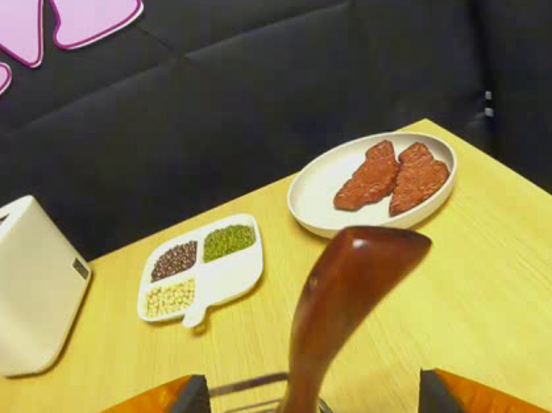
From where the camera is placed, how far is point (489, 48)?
0.692 m

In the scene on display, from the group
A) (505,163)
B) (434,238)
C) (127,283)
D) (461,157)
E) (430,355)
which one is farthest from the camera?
(505,163)

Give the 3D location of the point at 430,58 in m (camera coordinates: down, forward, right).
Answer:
(-0.308, 0.694, 0.279)

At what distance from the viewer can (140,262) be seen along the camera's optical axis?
0.547 meters

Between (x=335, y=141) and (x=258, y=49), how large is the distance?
226mm

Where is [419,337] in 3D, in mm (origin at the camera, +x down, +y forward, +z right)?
(108, 278, 101)

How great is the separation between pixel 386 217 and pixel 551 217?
161 mm

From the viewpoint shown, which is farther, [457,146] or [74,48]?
[74,48]

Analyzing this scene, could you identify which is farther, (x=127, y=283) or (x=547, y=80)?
(x=547, y=80)

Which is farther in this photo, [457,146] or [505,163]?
[505,163]

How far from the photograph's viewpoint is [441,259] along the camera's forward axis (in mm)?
334

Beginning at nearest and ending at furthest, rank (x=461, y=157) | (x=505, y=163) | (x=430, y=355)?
(x=430, y=355) → (x=461, y=157) → (x=505, y=163)

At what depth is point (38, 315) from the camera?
423 millimetres

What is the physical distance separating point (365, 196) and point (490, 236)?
146 millimetres

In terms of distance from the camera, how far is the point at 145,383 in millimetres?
344

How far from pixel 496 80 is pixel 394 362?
0.704 m

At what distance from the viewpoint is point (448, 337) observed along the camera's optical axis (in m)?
0.266

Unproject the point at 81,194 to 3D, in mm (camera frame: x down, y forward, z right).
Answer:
(-22, 671, -335)

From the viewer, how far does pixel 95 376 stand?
0.375 meters

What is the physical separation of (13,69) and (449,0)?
775 mm

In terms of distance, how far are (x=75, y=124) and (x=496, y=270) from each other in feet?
2.056

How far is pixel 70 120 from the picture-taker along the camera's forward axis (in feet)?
2.011

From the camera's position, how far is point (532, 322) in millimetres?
242
